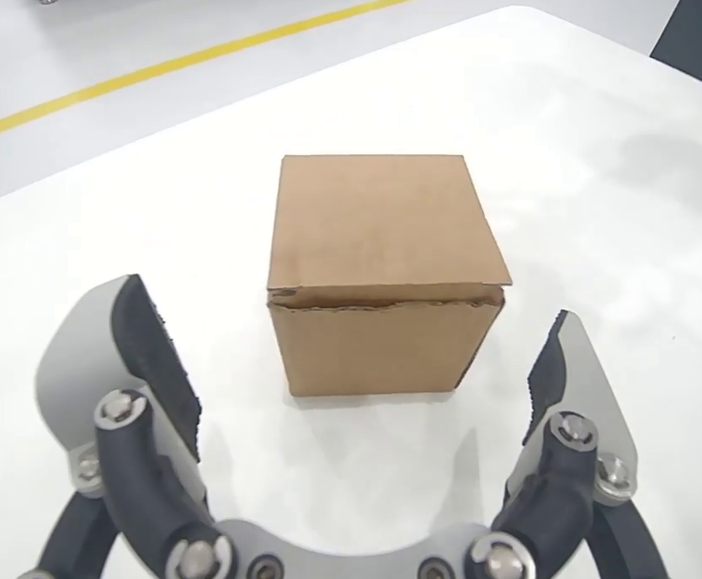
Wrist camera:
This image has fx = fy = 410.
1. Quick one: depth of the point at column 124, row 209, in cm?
Maybe 27.9 cm.
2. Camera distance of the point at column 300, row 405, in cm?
Estimated at 19.7 cm.
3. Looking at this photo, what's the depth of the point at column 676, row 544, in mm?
Looks like 161 mm.
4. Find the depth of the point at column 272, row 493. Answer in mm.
I'd estimate 173 mm.
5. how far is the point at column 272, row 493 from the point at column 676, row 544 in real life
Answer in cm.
About 17.6 cm apart.
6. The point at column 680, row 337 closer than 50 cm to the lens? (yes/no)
yes
